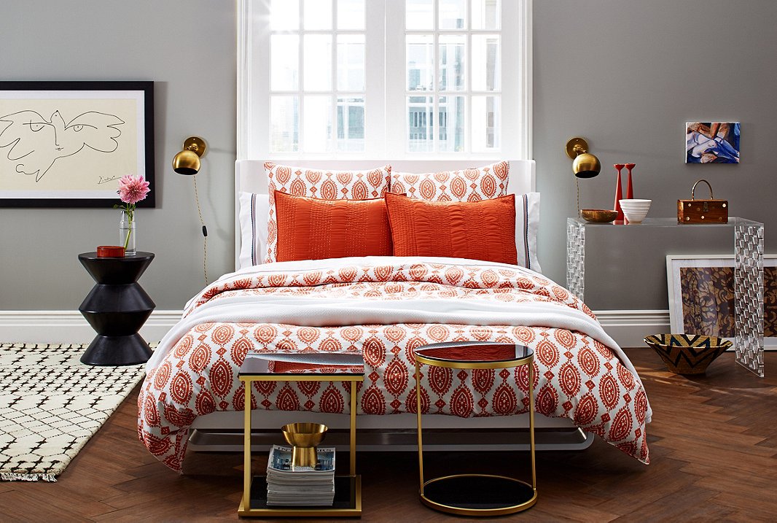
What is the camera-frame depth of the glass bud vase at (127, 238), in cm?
439.5
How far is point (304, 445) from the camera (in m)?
2.414
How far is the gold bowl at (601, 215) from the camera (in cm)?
458.6
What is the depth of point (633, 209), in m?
4.621
